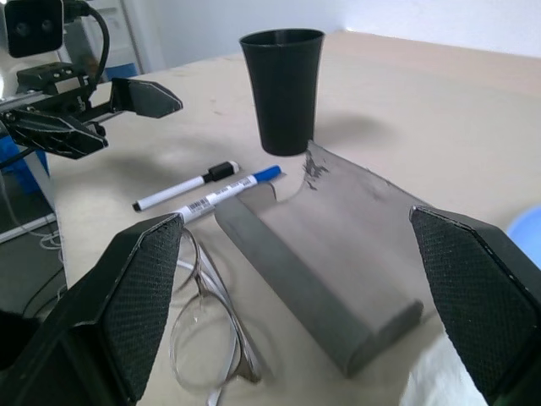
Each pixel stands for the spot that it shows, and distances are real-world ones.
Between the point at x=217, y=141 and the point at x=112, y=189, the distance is 130mm.
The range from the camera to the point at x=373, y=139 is 371mm.
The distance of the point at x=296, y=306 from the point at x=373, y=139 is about 242mm.
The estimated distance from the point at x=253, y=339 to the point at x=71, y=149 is 180mm.
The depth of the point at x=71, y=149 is 235mm.
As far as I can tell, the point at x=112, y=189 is 335mm from the camera.
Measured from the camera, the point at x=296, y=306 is 194mm away.
